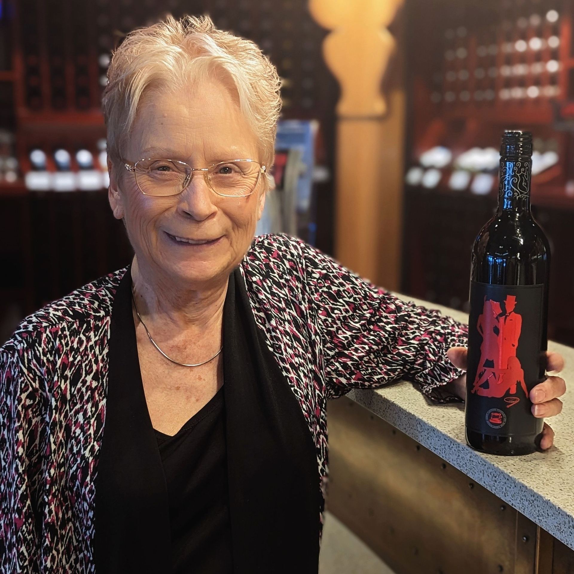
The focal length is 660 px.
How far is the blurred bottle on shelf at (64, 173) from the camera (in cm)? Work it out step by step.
Edge pixels: (61, 148), (64, 191)
True size ≈ 31.0 cm
Size in pixels = √((64 - 61)² + (191 - 148)²) = 43 px
Depth = focal length · true size / size in pixels = 660 · 31.0 / 43 = 475.8 cm
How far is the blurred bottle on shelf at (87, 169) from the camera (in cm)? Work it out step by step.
Edge pixels: (86, 149), (88, 190)
True size ≈ 30.1 cm
Size in pixels = √((88 - 86)² + (190 - 149)²) = 41 px
Depth = focal length · true size / size in pixels = 660 · 30.1 / 41 = 484.5 cm
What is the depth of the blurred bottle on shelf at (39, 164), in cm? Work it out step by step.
Edge pixels: (37, 148), (37, 190)
True size ≈ 30.1 cm
Size in pixels = 190 - 148 = 42 px
Depth = focal length · true size / size in pixels = 660 · 30.1 / 42 = 473.0 cm
